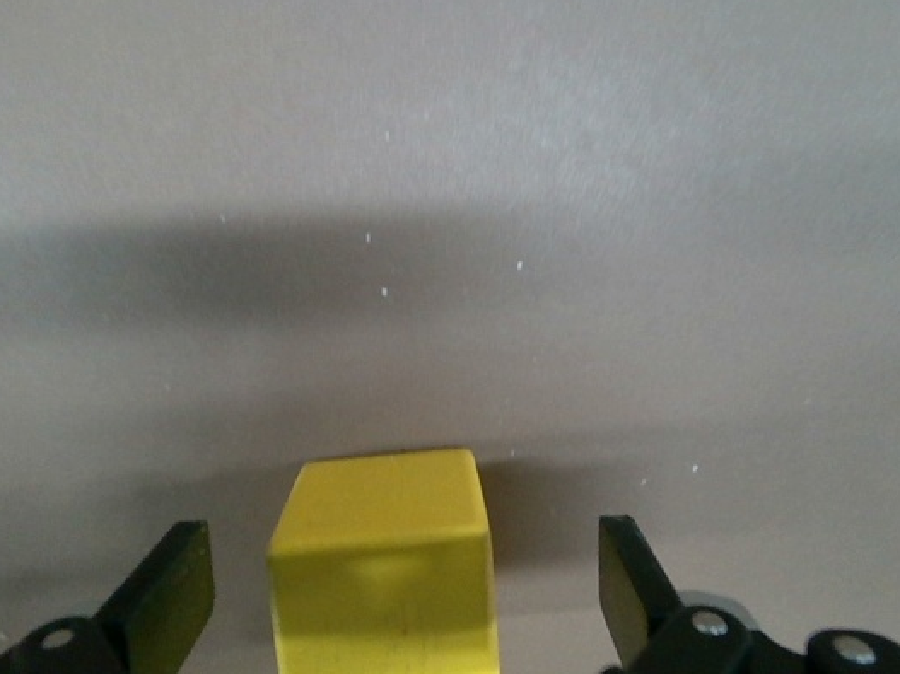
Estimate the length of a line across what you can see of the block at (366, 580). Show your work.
Real span ~ 4.8 cm
Opposite edges: (270, 587), (492, 573)
Span in the image = sqrt((492 - 270)**2 + (587 - 573)**2) = 222 px
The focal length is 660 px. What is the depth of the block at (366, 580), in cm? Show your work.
Depth = focal length * real span / span in the image = 660 * 4.8 / 222 = 14.3 cm
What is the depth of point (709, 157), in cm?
18.1
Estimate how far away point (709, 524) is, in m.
0.195
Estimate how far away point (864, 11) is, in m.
0.177
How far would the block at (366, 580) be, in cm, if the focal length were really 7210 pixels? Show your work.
Depth = focal length * real span / span in the image = 7210 * 4.8 / 222 = 155.9 cm
